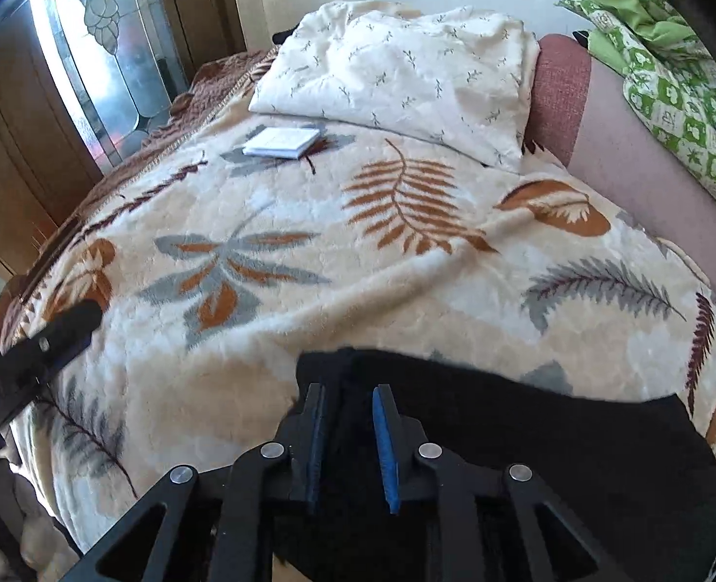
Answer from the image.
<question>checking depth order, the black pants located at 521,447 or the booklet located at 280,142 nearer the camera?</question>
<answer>The black pants</answer>
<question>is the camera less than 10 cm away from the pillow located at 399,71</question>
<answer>No</answer>
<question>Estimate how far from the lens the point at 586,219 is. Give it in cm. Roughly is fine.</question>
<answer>27 cm</answer>
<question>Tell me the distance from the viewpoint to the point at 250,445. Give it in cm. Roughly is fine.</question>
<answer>15 cm</answer>
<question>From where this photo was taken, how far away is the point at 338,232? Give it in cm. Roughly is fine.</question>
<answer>25 cm</answer>
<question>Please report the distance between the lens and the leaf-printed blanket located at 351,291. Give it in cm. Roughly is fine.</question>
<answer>20 cm</answer>
